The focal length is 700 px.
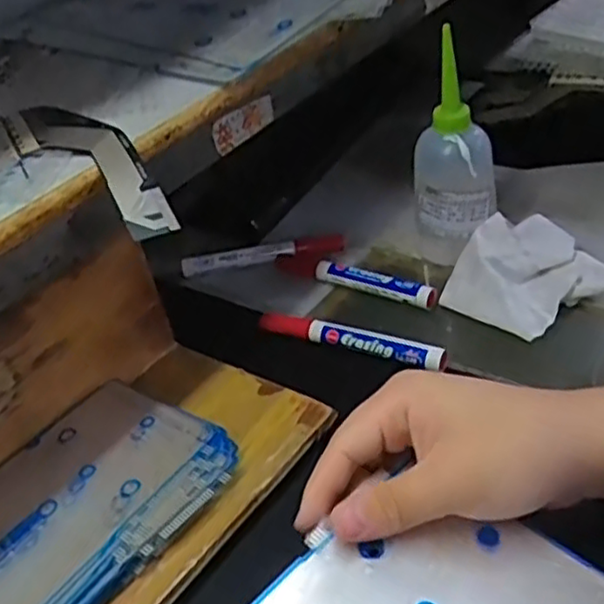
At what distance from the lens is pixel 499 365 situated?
0.51 meters

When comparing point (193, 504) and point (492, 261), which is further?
point (492, 261)

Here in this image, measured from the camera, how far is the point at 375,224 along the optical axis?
0.67 m

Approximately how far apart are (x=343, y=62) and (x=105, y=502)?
0.31m

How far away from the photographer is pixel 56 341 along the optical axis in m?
0.44

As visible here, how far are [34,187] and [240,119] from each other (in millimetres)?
133

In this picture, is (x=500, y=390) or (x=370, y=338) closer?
(x=500, y=390)

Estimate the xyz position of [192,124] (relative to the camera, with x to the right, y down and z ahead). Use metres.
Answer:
(-0.058, -0.094, 0.368)

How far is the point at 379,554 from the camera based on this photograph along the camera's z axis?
30.9 centimetres

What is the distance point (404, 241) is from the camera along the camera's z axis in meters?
0.60

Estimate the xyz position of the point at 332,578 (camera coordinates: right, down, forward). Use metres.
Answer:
(0.013, 0.118, 0.300)

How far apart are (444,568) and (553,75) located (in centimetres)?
48.4

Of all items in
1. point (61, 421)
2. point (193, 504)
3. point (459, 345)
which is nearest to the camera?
point (193, 504)

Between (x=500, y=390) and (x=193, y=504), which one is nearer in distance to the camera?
(x=500, y=390)

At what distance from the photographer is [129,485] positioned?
394 millimetres

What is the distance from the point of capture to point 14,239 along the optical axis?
0.30m

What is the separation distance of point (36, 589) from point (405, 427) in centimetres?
20.3

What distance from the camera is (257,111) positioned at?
0.41 meters

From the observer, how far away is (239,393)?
1.538ft

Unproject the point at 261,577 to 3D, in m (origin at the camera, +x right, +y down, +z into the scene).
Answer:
(-0.022, 0.146, 0.370)

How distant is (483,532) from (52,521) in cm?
23.1

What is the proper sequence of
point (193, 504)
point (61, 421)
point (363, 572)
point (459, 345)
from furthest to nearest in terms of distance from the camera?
1. point (459, 345)
2. point (61, 421)
3. point (193, 504)
4. point (363, 572)

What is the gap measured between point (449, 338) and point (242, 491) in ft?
0.68
